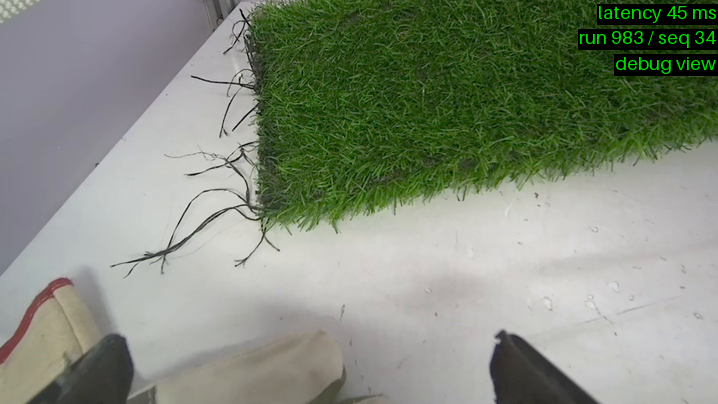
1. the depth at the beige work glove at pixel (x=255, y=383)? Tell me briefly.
Estimated at 14.0 centimeters.
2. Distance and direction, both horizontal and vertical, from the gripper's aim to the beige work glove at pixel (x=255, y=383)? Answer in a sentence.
Shift it 2.5 centimeters left and 5.0 centimeters down.
